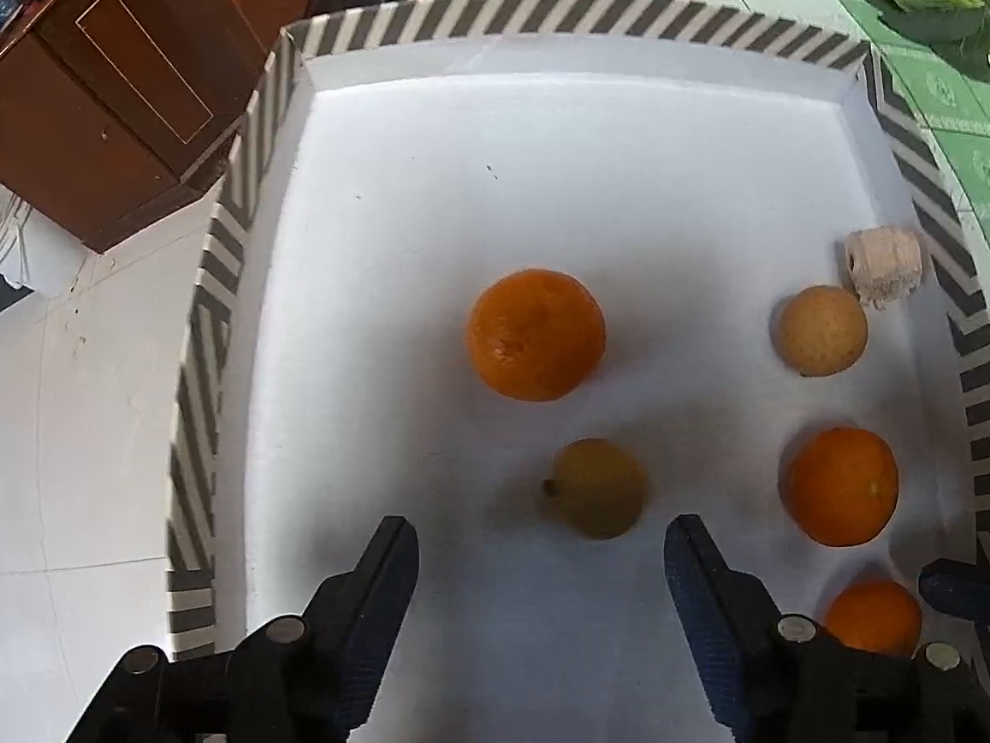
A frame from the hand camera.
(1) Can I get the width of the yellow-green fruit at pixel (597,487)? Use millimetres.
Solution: 26 millimetres
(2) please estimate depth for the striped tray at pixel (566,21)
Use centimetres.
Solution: 15.0 centimetres
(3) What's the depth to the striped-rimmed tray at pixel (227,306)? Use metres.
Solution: 0.126 metres
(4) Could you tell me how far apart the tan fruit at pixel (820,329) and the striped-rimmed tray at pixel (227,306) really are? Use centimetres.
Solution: 16.2 centimetres
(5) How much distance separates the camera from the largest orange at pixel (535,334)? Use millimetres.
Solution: 118 millimetres
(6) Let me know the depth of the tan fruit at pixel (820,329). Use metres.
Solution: 0.127 metres
